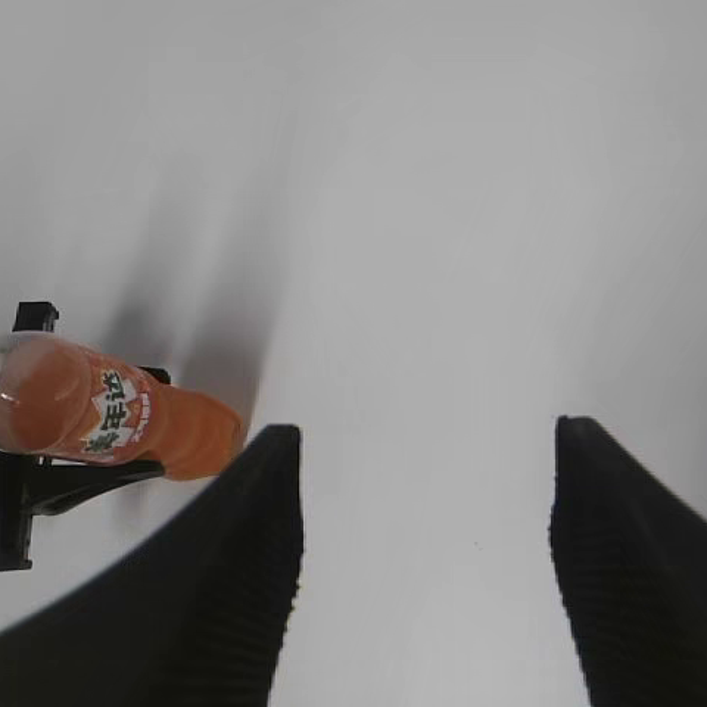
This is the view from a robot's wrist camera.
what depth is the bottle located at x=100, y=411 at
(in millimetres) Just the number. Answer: 377
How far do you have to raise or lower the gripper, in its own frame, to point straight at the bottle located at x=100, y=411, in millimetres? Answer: 123 down
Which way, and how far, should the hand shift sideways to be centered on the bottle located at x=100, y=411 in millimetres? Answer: 166 left
